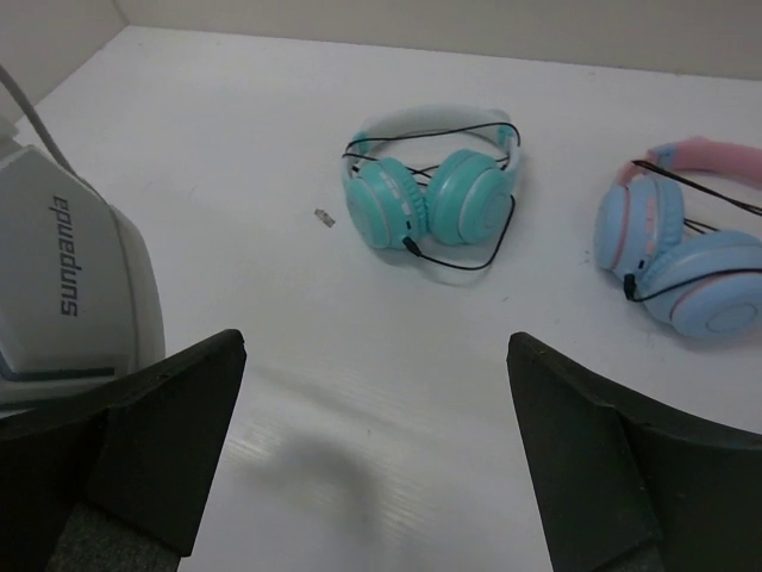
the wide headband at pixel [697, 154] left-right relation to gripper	Right
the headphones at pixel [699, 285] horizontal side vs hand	Right
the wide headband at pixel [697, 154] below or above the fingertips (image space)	Above
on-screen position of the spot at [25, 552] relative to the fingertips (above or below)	Below
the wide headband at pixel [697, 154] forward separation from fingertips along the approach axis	29.4 cm
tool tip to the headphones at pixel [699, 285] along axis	12.3 cm
